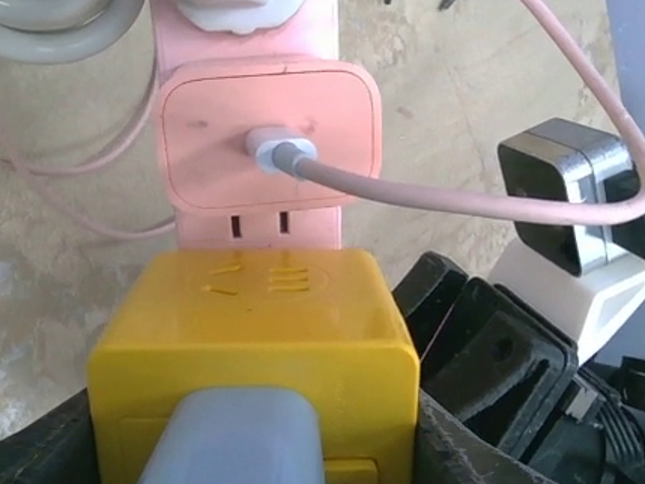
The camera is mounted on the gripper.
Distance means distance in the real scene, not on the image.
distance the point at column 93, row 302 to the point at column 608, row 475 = 21 centimetres
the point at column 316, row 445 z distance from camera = 10 centimetres
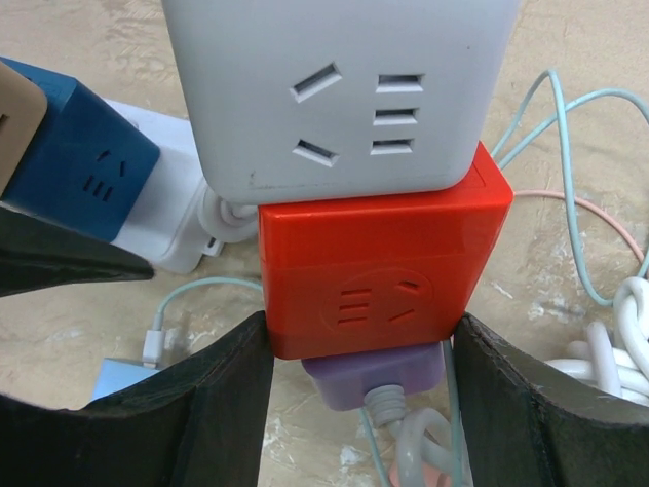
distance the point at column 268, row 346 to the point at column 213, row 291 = 13 centimetres
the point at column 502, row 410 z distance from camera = 9 centimetres
